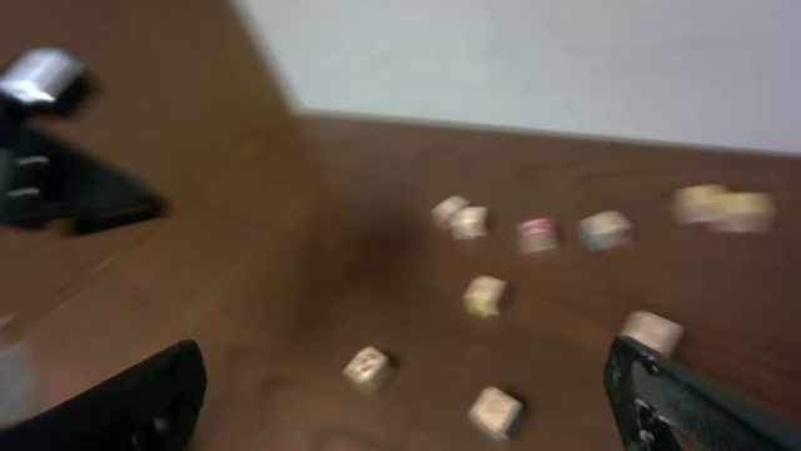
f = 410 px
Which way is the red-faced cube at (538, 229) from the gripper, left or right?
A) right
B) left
A)

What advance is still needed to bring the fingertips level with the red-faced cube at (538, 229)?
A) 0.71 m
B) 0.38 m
B)

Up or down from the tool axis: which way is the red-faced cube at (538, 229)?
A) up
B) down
B)

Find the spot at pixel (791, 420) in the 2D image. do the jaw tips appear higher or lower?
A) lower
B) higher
B)

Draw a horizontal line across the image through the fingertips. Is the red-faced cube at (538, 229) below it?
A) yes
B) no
B)

